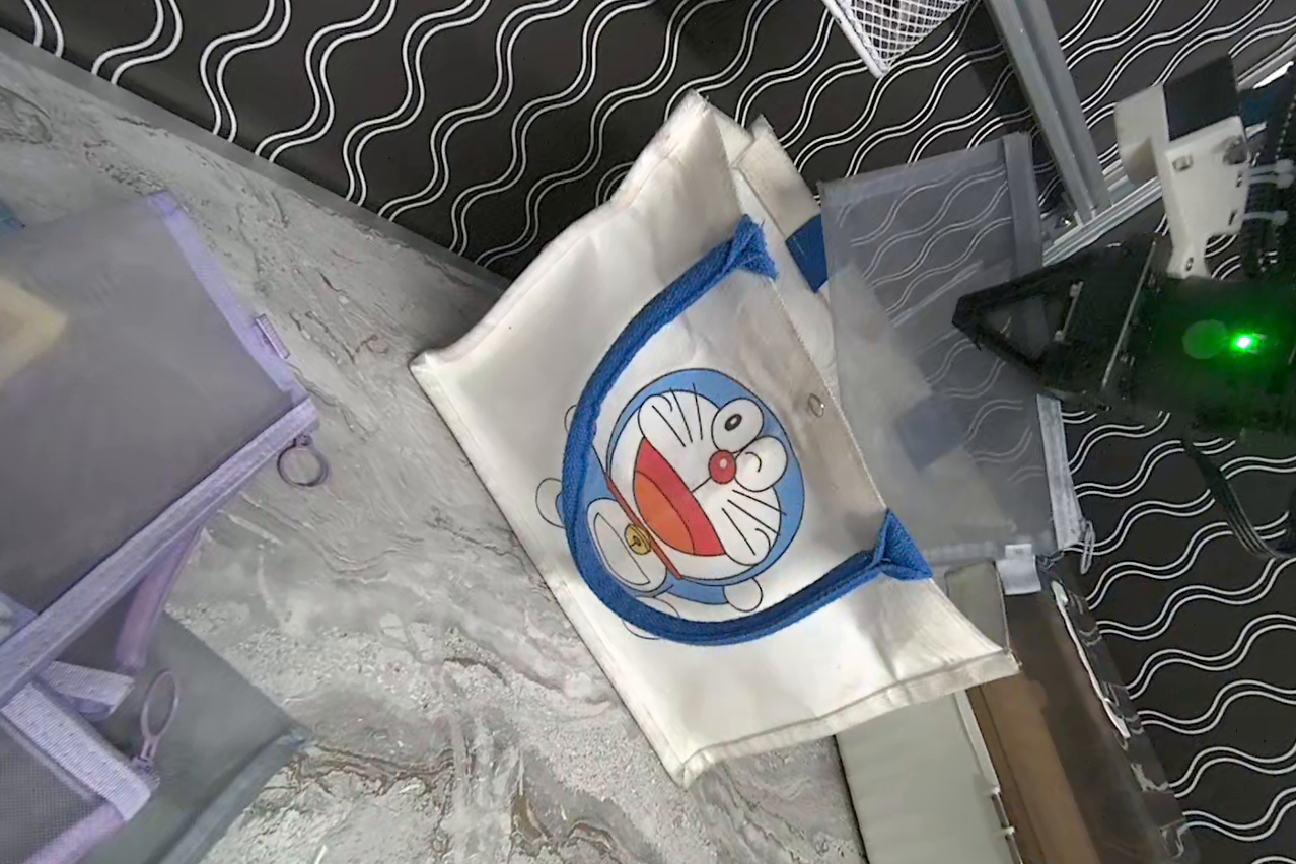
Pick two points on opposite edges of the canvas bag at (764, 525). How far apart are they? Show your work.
True size ≈ 29.9 cm
Opposite edges: (575, 224), (882, 712)
Size in pixels = sqrt((882 - 575)^2 + (712 - 224)^2) = 577 px
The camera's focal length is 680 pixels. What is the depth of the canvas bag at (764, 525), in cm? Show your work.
Distance = focal length * true size / size in pixels = 680 * 29.9 / 577 = 35.2 cm
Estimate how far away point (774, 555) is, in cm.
36.5
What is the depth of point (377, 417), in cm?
36.5
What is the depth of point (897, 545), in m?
0.324
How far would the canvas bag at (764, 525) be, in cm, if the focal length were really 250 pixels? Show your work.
Distance = focal length * true size / size in pixels = 250 * 29.9 / 577 = 13.0 cm
